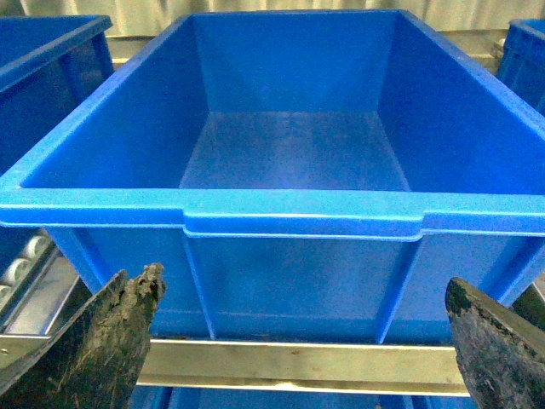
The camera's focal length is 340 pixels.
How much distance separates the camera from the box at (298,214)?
16.0 centimeters

